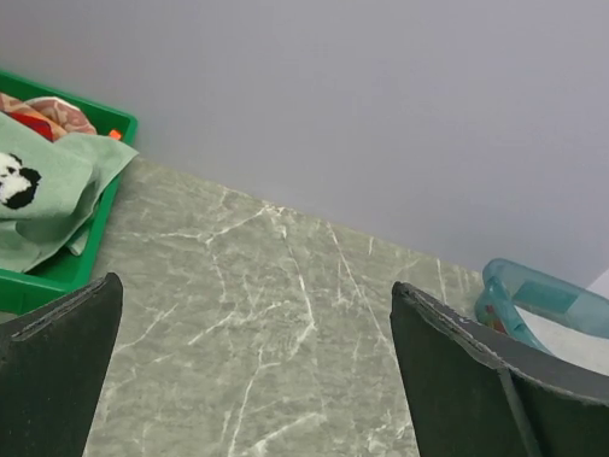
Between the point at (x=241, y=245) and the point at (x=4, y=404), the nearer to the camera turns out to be the point at (x=4, y=404).
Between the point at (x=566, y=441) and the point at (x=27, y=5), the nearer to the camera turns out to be the point at (x=566, y=441).
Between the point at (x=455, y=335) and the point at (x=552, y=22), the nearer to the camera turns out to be the point at (x=455, y=335).
